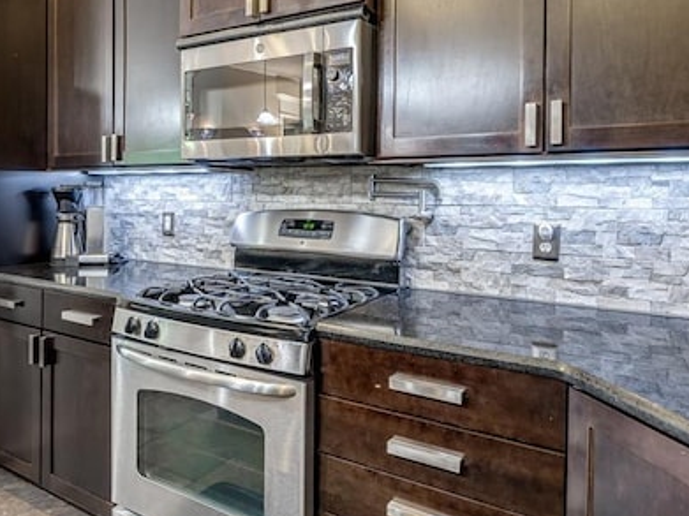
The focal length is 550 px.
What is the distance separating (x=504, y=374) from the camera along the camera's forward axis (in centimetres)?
126

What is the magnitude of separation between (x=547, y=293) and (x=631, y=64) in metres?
0.74

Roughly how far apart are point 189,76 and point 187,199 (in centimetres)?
74

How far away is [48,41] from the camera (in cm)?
262

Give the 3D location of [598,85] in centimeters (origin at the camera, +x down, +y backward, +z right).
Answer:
(-45, -142, 66)

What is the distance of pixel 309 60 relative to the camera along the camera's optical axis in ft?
5.60

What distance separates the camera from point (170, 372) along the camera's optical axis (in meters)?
1.72

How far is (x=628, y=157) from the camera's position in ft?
4.76

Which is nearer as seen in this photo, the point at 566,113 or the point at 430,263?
the point at 566,113

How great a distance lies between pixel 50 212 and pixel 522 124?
2.37 m

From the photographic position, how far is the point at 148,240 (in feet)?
9.07

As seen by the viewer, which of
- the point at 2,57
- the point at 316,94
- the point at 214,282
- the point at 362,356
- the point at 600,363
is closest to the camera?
the point at 600,363

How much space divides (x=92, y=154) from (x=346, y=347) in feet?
5.65

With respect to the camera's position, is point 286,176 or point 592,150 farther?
point 286,176

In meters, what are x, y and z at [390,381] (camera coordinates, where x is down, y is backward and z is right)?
(0.30, -1.40, 0.11)

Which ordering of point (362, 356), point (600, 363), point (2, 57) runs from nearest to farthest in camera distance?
point (600, 363) → point (362, 356) → point (2, 57)

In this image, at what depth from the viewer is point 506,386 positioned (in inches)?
49.8

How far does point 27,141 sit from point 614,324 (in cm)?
263

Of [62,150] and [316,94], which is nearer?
[316,94]

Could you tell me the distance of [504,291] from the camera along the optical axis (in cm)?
188

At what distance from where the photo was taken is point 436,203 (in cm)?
197

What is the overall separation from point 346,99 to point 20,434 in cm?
194

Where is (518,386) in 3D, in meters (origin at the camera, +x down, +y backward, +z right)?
(0.27, -1.25, 0.38)
